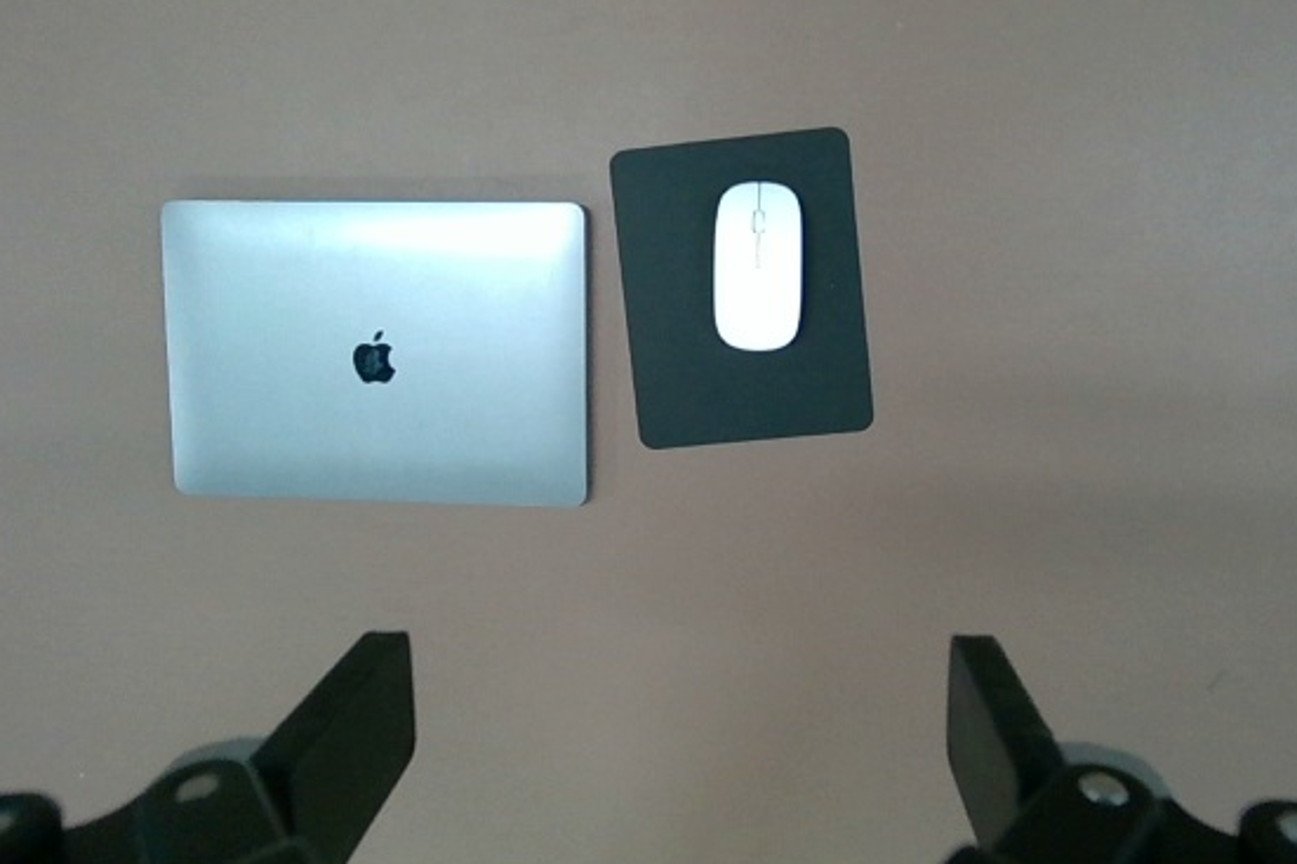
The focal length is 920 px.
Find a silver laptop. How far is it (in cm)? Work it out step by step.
Position in the image: (370, 349)
Edges: (167, 351), (583, 354)
Size in pixels = √((583 - 167)² + (354 - 351)²) = 416 px
Physical size ≈ 30.4 cm
Distance from the camera = focal length × physical size / size in pixels = 920 × 30.4 / 416 = 67.2 cm
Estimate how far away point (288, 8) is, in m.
0.63
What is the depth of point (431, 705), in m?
0.67
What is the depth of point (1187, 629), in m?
0.64
